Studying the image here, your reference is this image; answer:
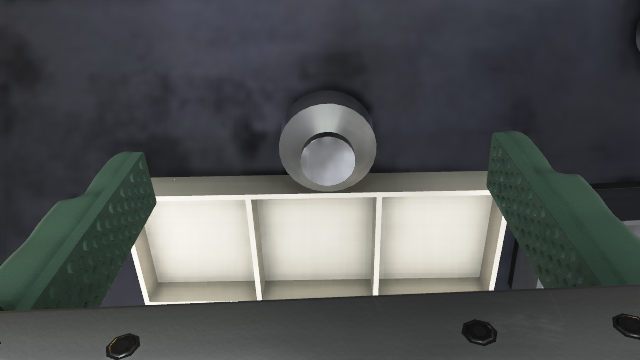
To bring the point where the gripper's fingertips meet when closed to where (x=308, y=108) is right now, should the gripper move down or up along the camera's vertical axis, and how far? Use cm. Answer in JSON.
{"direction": "up", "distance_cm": 3.3}

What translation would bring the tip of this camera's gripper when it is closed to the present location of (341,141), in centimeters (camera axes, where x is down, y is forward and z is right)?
(-1.5, 8.3, 1.1)

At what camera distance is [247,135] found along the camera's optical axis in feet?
0.929

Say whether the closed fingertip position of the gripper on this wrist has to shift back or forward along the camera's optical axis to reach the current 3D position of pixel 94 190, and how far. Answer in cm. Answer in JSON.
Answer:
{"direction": "back", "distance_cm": 2.5}

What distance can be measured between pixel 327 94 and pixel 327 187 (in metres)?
0.050

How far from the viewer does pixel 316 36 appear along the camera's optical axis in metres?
0.255

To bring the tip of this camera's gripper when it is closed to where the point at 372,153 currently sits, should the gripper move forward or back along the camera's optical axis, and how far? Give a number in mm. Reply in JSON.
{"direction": "forward", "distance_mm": 101}

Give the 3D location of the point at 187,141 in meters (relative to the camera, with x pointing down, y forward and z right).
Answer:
(-0.022, 0.285, -0.076)

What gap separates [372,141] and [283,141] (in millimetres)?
47

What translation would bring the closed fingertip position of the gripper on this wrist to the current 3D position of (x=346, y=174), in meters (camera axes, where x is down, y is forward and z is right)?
(0.001, 0.093, 0.014)

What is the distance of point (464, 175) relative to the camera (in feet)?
0.950

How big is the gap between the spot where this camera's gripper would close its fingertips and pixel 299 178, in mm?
108

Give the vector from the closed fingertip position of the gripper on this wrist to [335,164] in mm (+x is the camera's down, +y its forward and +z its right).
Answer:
(-4, 90, 9)

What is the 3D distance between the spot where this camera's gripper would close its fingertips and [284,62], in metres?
0.116

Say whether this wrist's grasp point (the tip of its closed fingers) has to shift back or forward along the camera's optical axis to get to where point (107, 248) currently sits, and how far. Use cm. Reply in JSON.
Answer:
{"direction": "back", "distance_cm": 3.2}

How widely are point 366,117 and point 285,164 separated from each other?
1.97 inches

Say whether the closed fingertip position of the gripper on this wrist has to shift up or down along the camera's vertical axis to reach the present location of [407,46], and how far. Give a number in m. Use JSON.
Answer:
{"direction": "up", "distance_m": 0.065}

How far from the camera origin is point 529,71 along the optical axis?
0.865 ft

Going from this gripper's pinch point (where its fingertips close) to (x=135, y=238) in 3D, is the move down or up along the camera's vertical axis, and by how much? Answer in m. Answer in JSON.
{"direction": "down", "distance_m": 0.021}

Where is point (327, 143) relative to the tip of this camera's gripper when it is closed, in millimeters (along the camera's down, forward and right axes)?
(-14, 84, 4)
